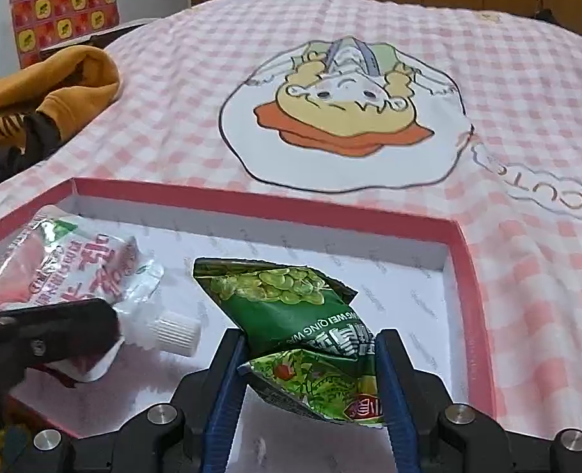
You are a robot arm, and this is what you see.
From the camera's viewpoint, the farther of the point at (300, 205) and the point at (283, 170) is the point at (283, 170).
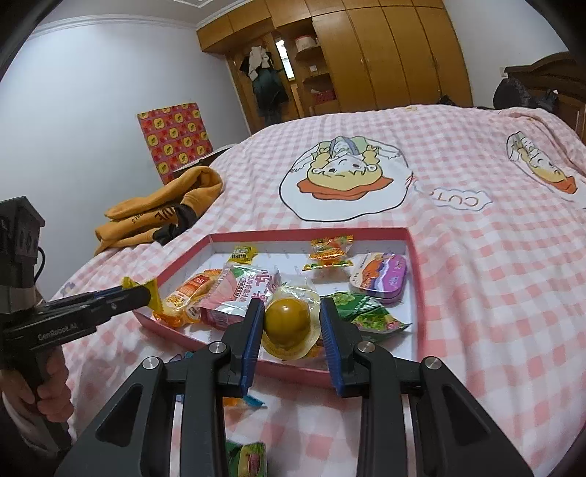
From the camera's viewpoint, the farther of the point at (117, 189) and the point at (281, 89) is the point at (281, 89).
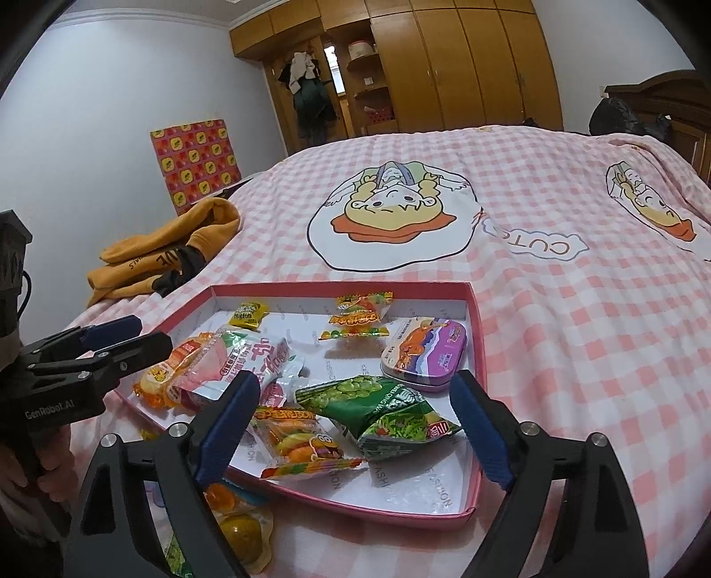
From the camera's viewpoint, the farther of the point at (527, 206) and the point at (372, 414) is the point at (527, 206).
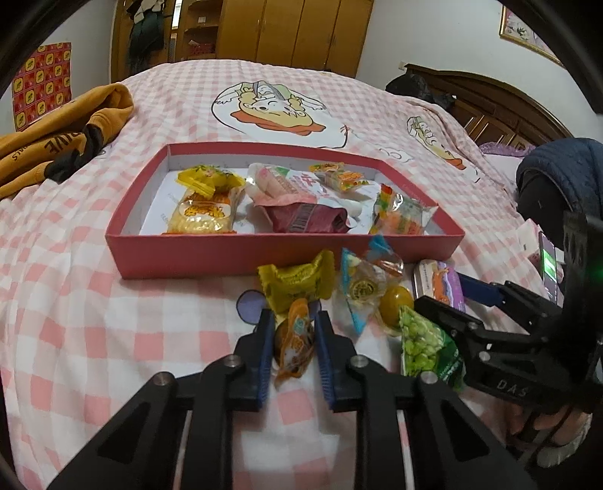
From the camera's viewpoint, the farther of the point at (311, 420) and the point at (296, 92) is the point at (296, 92).
